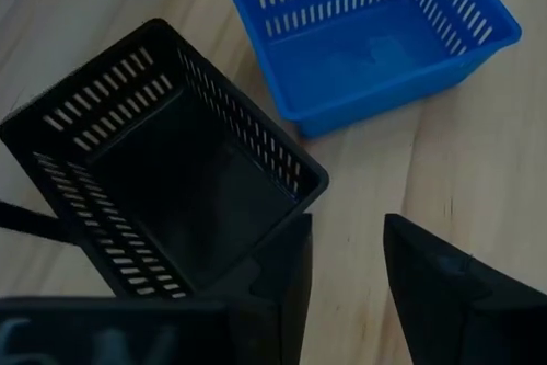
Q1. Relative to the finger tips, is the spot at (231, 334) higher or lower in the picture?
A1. lower

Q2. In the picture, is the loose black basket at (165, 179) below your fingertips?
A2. no

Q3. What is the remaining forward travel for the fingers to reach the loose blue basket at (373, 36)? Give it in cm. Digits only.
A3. 20.3

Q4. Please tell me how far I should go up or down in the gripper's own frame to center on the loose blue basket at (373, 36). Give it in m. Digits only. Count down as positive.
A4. -0.060

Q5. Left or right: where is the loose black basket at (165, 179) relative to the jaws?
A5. left

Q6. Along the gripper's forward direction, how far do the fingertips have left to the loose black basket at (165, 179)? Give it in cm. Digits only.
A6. 12.6

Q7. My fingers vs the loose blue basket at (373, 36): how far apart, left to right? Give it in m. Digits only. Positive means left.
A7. -0.031

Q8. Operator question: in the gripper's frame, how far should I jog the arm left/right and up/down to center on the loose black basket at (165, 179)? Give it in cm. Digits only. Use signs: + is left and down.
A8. [11.5, 3.1]

